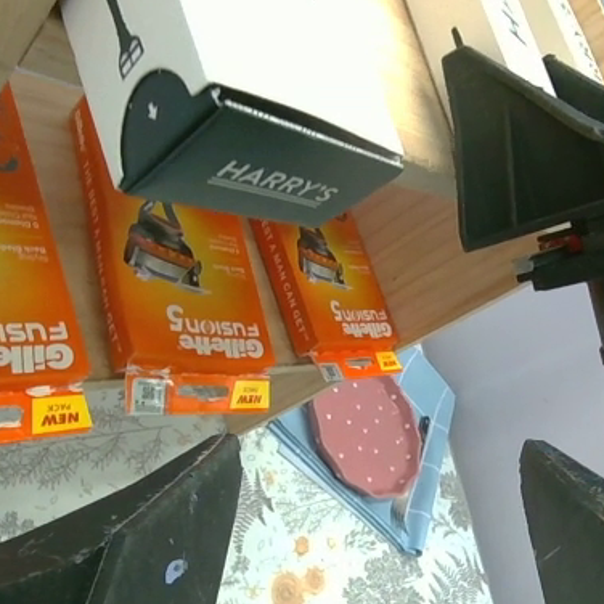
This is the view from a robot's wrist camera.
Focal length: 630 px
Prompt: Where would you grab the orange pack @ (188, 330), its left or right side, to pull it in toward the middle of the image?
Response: Right

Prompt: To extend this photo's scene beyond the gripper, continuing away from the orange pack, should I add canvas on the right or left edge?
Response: Right

